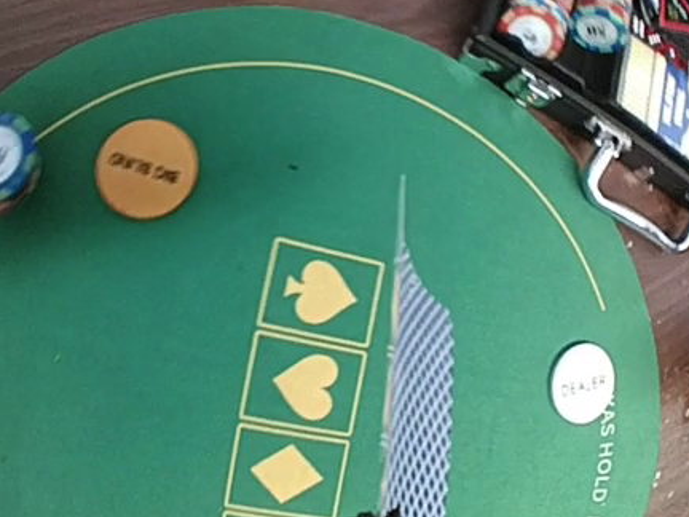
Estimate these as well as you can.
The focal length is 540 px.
Is pixel (142,452) nearer than 16 cm to the camera or not? no
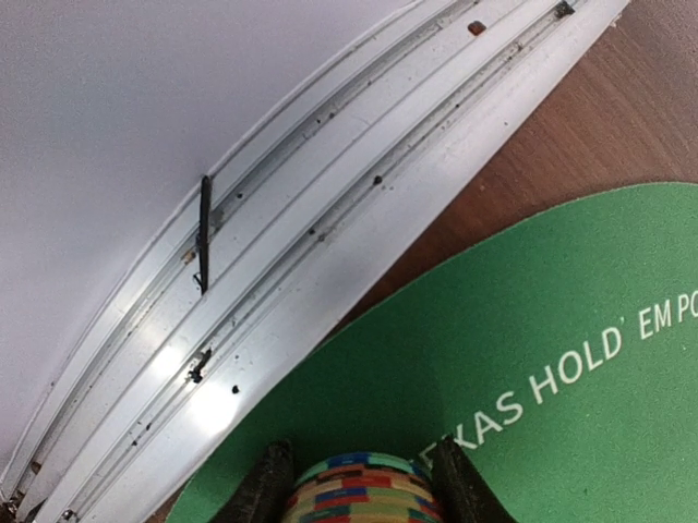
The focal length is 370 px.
Is pixel (301,427) nearer than 20 cm to the camera or not? yes
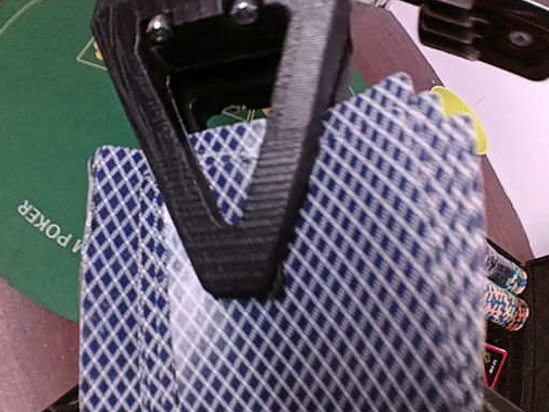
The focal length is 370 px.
Is pixel (489,154) nearer than 100 cm to the camera or not? yes
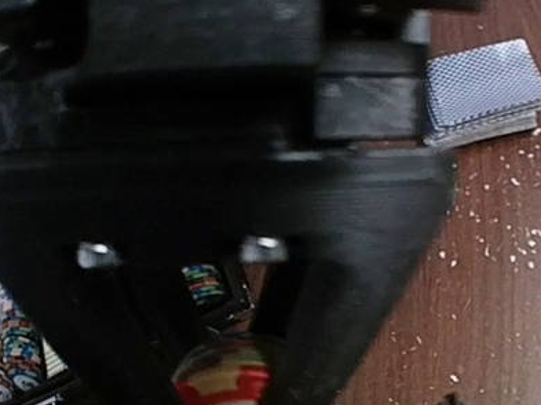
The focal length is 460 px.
Is pixel (25,336) nearer than 15 cm to the camera or not? no
